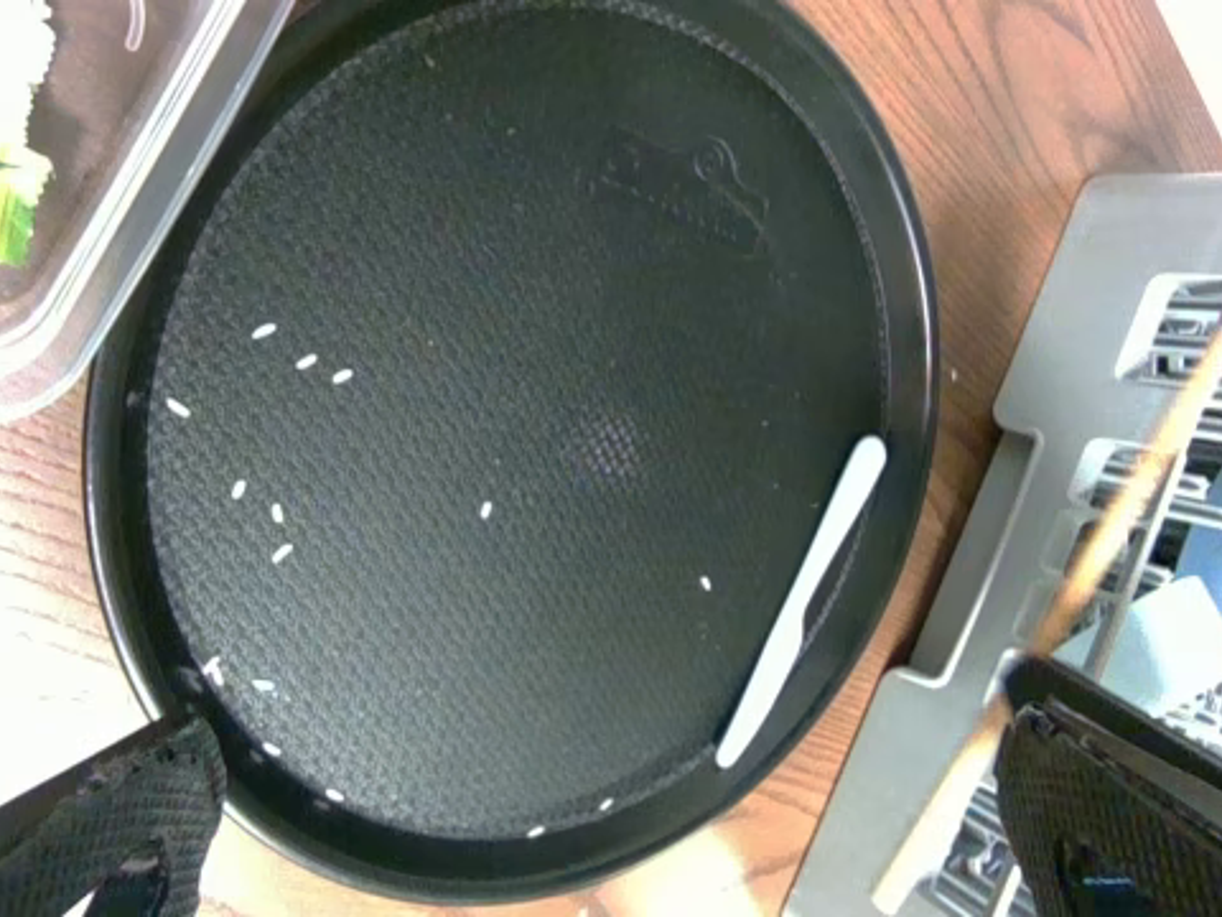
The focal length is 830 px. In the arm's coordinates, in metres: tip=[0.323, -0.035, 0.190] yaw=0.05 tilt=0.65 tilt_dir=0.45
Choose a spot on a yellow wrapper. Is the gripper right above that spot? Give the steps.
Yellow wrapper: at (11, 207)
Spot straight below the gripper: (243, 457)
Gap right in the image ≈ -0.050 m
Gap up in the image ≈ 0.069 m
Image right, in the arm's axes = (cos(yaw), sin(yaw)) = (cos(0.05), sin(0.05)) = (0.999, 0.050)
Image up, in the arm's axes = (-sin(yaw), cos(yaw)) = (-0.050, 0.999)
Move = gap right × image right + gap up × image up = -0.050 × (0.999, 0.050) + 0.069 × (-0.050, 0.999) = (-0.053, 0.066) m
Target = tip + move = (0.323, -0.035) + (-0.053, 0.066) = (0.270, 0.031) m
Length of the move = √((-0.053)² + 0.066²) = 0.085 m
Lined up (within 0.02 m)? 0.085 ≥ 0.02, so no
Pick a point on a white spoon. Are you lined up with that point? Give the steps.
White spoon: at (803, 599)
Spot straight below the gripper: (243, 457)
Gap right in the image ≈ 0.246 m
Gap up in the image ≈ -0.098 m
Image right, in the arm's axes = (cos(yaw), sin(yaw)) = (cos(0.05), sin(0.05)) = (0.999, 0.050)
Image up, in the arm's axes = (-sin(yaw), cos(yaw)) = (-0.050, 0.999)
Move = gap right × image right + gap up × image up = 0.246 × (0.999, 0.050) + (-0.098) × (-0.050, 0.999) = (0.251, -0.086) m
Target = tip + move = (0.323, -0.035) + (0.251, -0.086) = (0.574, -0.121) m
Length of the move = √(0.251² + (-0.086)²) = 0.265 m
Lined up (within 0.02 m)? 0.265 ≥ 0.02, so no
